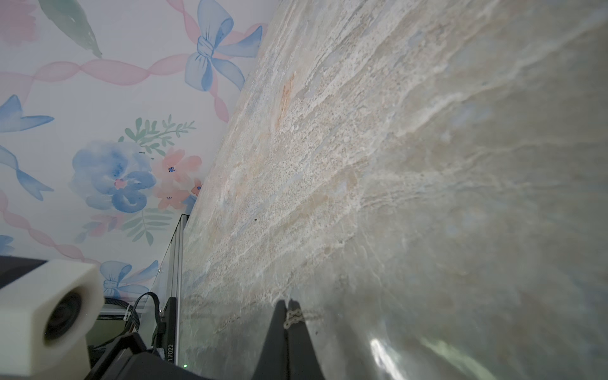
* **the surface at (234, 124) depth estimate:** 0.365 m.
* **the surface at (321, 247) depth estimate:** 0.122 m.
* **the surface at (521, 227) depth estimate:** 0.061 m.
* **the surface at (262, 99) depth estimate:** 0.283 m.
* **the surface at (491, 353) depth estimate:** 0.059 m.
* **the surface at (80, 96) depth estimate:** 0.359 m.
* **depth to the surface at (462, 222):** 0.073 m.
